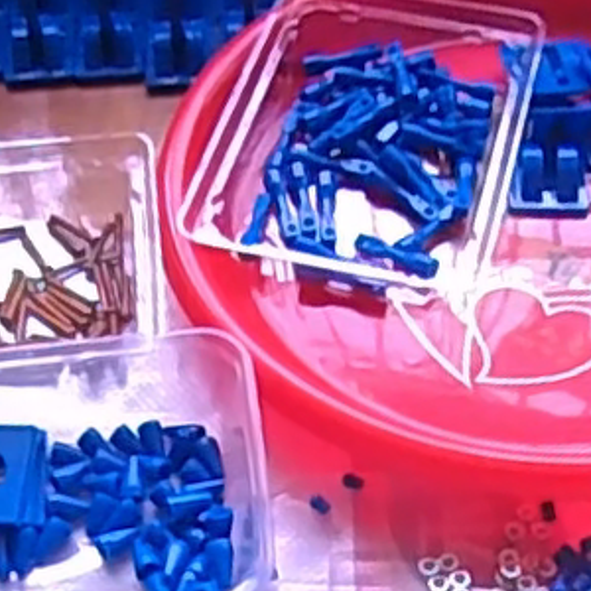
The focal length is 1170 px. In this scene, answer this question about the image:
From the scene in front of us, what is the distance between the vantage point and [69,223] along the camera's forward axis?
52.0 centimetres

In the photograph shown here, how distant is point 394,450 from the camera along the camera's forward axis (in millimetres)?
428

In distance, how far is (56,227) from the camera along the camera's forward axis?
52.0cm

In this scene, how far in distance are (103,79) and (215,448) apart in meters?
0.234

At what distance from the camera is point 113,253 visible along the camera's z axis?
1.671ft

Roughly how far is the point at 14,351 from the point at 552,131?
25.0 cm

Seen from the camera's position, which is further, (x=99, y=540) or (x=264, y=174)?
(x=264, y=174)

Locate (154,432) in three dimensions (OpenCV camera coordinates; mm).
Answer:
(-53, 52, 437)

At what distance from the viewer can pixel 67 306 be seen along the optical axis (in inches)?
19.21

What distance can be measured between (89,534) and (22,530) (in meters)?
0.023

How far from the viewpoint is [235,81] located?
0.516 meters

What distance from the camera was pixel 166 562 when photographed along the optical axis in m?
0.397

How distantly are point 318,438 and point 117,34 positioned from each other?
0.868 ft

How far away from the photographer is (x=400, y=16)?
559 millimetres

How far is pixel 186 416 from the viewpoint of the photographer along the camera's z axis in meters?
0.444

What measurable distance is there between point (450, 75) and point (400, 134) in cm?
5.2

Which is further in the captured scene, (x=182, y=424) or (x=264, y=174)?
(x=264, y=174)

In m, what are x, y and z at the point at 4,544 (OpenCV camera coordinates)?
(-0.103, 0.088, 0.408)

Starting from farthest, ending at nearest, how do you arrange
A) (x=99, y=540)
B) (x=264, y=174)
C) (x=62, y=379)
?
(x=264, y=174) → (x=62, y=379) → (x=99, y=540)

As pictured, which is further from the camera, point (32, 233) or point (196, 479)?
point (32, 233)

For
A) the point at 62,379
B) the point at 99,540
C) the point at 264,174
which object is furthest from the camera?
the point at 264,174

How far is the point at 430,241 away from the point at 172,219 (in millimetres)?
110

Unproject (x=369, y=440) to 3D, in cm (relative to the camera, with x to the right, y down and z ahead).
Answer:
(2.7, 5.4, 43.0)
